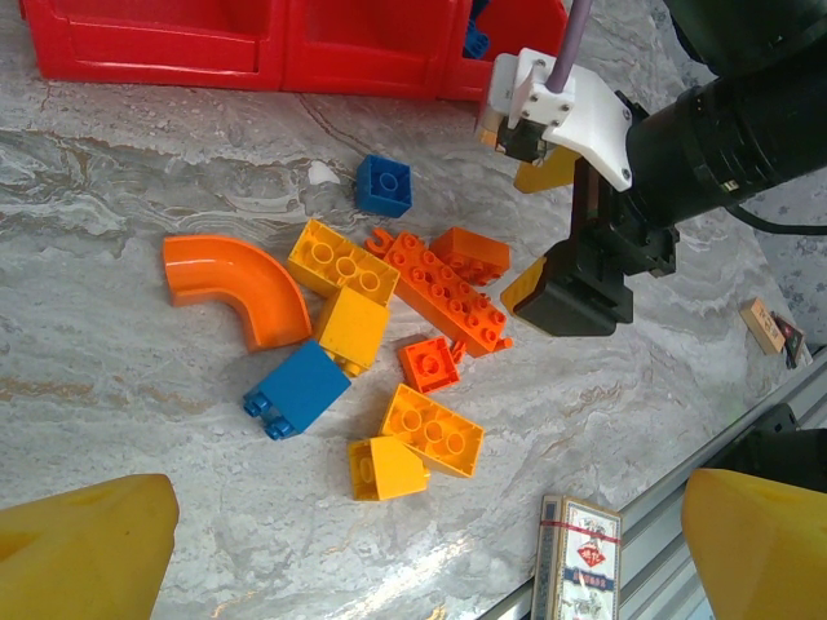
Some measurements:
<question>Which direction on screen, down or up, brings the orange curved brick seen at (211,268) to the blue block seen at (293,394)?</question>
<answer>down</answer>
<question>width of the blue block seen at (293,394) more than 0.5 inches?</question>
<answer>yes</answer>
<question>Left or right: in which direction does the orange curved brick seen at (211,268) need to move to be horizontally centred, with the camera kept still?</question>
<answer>right</answer>
